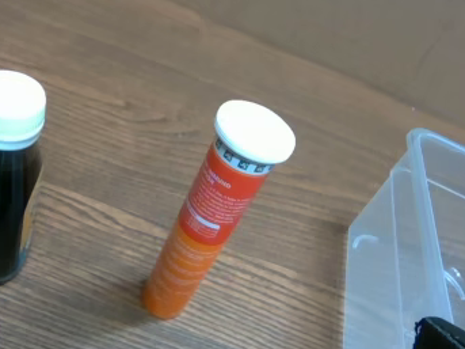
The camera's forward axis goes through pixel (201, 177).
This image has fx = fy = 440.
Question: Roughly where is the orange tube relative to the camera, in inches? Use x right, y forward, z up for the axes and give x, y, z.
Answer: (0.8, 6.5, 0.5)

